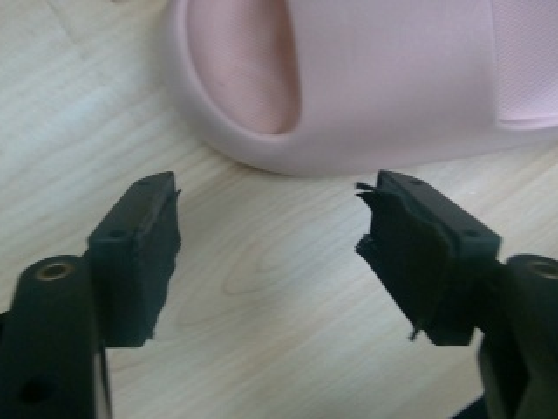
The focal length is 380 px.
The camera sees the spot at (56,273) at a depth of 7.1 cm.
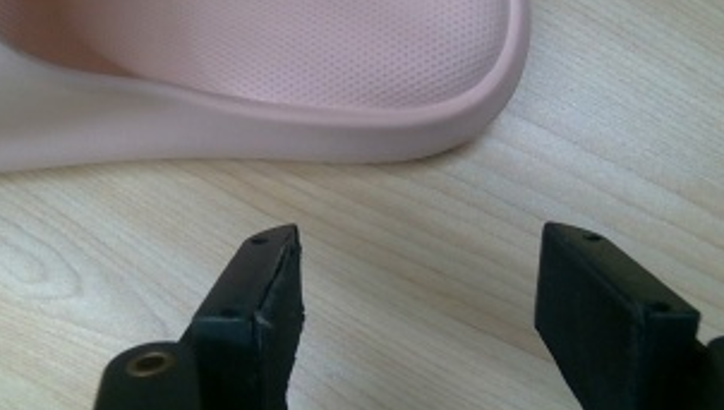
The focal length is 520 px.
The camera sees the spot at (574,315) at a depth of 8.8 cm.
